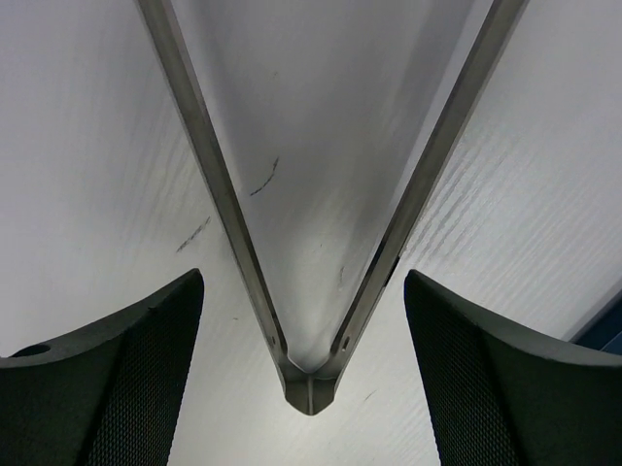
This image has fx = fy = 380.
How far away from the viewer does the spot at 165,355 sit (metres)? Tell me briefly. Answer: The camera is 0.110m from the spot at 165,355.
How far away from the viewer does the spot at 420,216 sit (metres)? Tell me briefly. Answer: The camera is 0.151m from the spot at 420,216.
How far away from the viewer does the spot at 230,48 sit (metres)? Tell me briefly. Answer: The camera is 0.124m from the spot at 230,48.
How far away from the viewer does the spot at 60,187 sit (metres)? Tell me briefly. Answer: The camera is 0.150m from the spot at 60,187.
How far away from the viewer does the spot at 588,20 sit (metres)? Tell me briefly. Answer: The camera is 0.117m from the spot at 588,20.
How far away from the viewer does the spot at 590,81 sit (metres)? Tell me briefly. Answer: The camera is 0.126m from the spot at 590,81.
